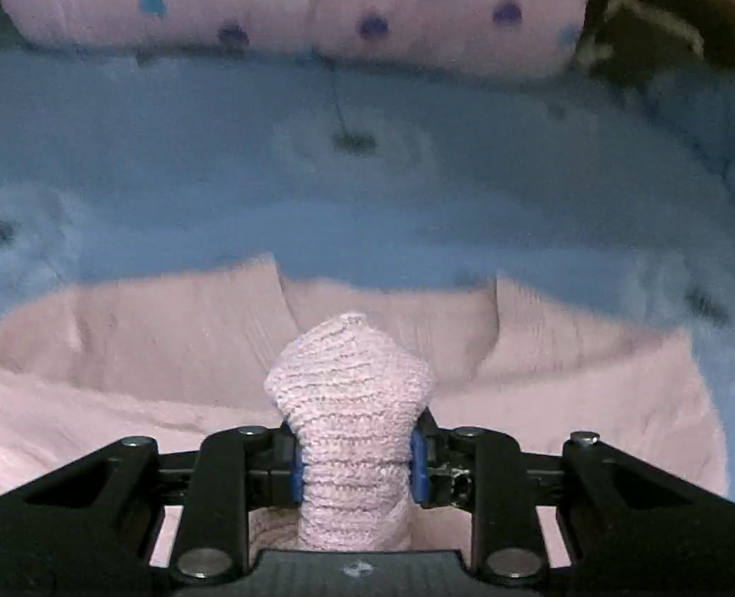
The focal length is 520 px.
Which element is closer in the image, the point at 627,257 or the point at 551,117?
the point at 627,257

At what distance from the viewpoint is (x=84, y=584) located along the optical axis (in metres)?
0.051

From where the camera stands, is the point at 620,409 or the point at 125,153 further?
the point at 125,153

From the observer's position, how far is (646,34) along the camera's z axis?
871 millimetres

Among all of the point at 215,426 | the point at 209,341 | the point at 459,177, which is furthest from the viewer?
the point at 459,177

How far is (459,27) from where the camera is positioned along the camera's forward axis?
62.7 centimetres

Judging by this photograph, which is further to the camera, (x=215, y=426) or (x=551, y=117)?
(x=551, y=117)

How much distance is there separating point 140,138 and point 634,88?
840 mm

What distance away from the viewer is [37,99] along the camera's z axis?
525 mm

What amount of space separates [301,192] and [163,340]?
204 millimetres

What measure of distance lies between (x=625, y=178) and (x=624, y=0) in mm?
640

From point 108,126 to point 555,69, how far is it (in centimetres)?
61.9

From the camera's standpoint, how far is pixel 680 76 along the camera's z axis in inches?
30.64

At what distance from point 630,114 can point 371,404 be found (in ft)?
2.778

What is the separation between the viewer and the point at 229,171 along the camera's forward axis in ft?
1.492

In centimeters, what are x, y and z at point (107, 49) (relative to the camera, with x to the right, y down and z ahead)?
(-37.7, -36.0, 63.5)

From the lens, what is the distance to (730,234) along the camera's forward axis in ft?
1.695

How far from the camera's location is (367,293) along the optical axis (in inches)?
13.89

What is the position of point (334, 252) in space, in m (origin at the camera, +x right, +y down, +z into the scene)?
(-0.024, -0.034, 0.383)

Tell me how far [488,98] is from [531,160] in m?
0.183

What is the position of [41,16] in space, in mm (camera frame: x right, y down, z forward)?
(-466, -402, 567)

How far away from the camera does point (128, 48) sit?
25.11 inches

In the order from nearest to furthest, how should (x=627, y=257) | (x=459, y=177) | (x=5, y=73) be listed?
(x=627, y=257), (x=459, y=177), (x=5, y=73)
